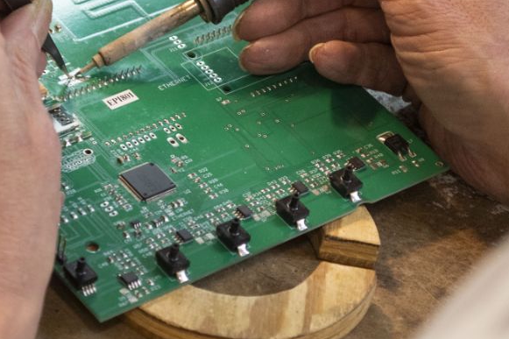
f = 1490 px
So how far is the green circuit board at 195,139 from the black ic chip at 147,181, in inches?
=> Approximately 1.3 inches
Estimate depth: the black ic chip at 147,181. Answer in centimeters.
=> Approximately 53.7 centimeters
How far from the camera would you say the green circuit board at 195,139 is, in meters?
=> Approximately 0.560 meters
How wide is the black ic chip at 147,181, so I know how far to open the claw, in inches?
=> Approximately 0.6 inches
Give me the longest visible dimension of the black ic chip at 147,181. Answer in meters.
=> Approximately 0.021 meters
